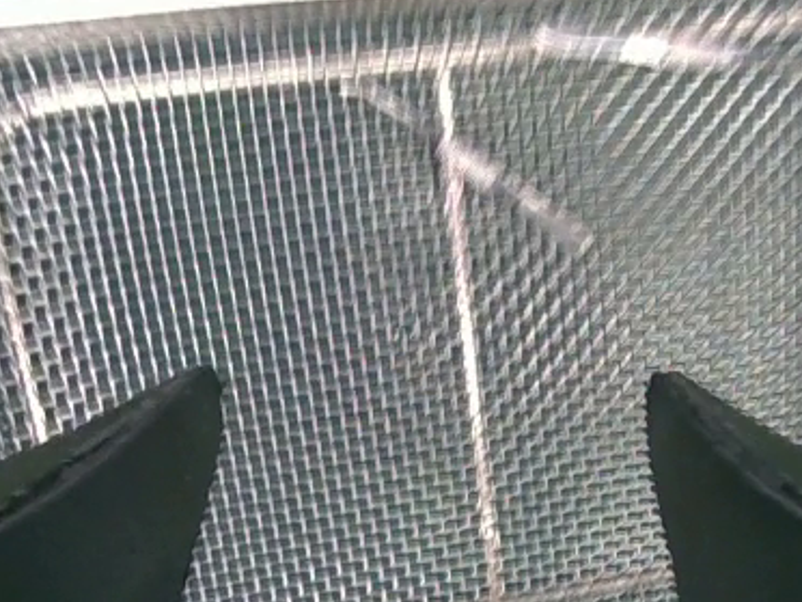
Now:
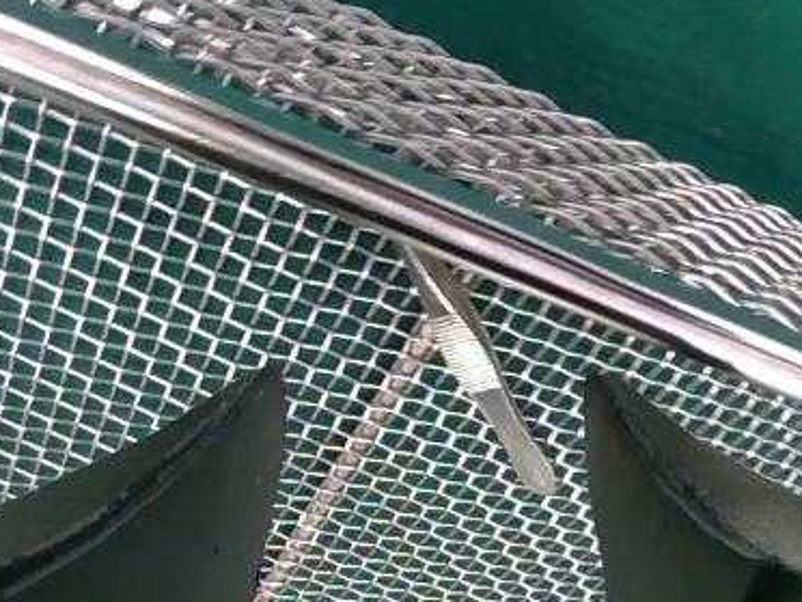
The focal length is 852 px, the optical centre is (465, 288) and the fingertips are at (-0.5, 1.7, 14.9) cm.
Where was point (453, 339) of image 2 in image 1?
[456, 156]
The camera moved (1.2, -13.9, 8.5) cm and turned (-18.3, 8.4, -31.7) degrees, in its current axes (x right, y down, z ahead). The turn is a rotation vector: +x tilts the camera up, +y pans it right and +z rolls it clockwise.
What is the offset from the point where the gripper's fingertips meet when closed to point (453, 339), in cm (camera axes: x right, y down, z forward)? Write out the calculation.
Match in image 1: (456, 156)
Lens distortion: small
Without the rotation = (456, 156) rotated by (18.3, -8.4, 31.7) degrees = (487, -154)
Shift in y = -154 - 339 = -493 px
Pixels from centre = -154 - 288 = -442 px
Depth = (focal length * move down - pixels from centre * move ahead) / shift = (852 * (-13.9) - (-442) * 8.5) / (-493) = (-11842.8 - (-3757)) / (-493) = -8085.8 / (-493) = 16.4 cm
Right of the camera = (x - centre x) * depth / focal length = (453 - 465) * 16.4 / 852 = -0.2 cm
Down from the camera = (y - centre y) * depth / focal length = (339 - 288) * 16.4 / 852 = 1.0 cm
From the fingertips = (right, down, depth) - fingertips = (-0.2, 1.0, 16.4) - (-0.5, 1.7, 14.9) = (0.3, -0.7, 1.5) cm
Would closing now pinch that exact spot? maybe
